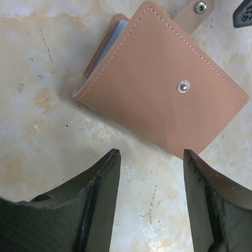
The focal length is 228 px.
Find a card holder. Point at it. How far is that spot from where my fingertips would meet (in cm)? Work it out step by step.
Where the fingertips would meet: pixel (151, 155), depth ≈ 14.9 cm
Card holder: pixel (161, 84), depth ≈ 14.7 cm
Ahead = object depth - fingertip depth = 14.7 - 14.9 = -0.2 cm
Right of the fingertips ≈ 0.7 cm
Down from the fingertips ≈ -4.6 cm
Distance = √(ahead² + right² + down²) = √((-0.2)² + 0.7² + (-4.6)²) = 4.7 cm
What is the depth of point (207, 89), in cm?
15.6
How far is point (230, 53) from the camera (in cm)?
24.7
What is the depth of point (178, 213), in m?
0.207
